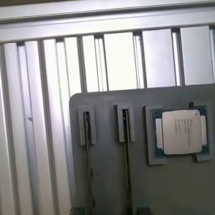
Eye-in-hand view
Input: camera to the processor chip at (179, 132) distance pls
Tell me briefly.
Output: Looks like 28.1cm.
Input: Please report the distance between the lens and the grey holder plate at (206, 198). Tell me briefly.
Output: Roughly 29.3cm from the viewpoint.
Input: What's the z-distance of point (207, 155) from the camera? Tell me briefly.
Output: About 28.5cm from the camera.
Input: Estimate, in the real 3D scene, the distance from the grey holder plate at (206, 198) to the processor chip at (179, 132). Answer in a sentence.
Output: My estimate is 7.6cm.
Input: Report the depth value at point (176, 23). Tell me briefly.
Output: About 30.7cm from the camera.
Input: What's the z-distance of point (103, 9) from the camera? Tell me briefly.
Output: 30.1cm.
Input: how far away is point (165, 82) from point (45, 59)
Tell me briefly.
Output: Looks like 12.6cm.
